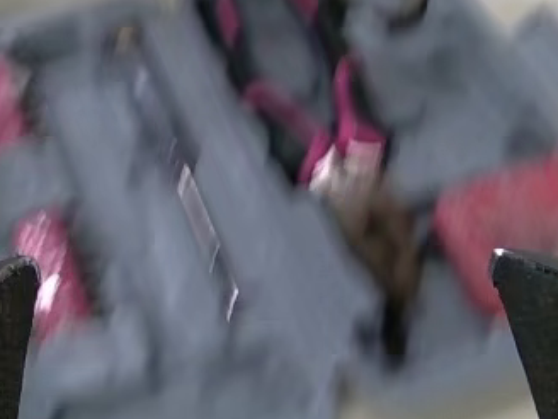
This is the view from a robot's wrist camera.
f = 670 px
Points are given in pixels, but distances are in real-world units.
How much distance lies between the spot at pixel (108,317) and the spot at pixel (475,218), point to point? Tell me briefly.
13.6 centimeters
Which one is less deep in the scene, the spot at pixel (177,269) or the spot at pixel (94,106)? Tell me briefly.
I'd say the spot at pixel (177,269).
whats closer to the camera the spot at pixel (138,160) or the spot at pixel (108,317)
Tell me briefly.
the spot at pixel (108,317)
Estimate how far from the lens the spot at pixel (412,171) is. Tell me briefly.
The spot at pixel (412,171) sits about 26.5 centimeters away.
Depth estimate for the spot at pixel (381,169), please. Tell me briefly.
Close to 26.0 centimeters.
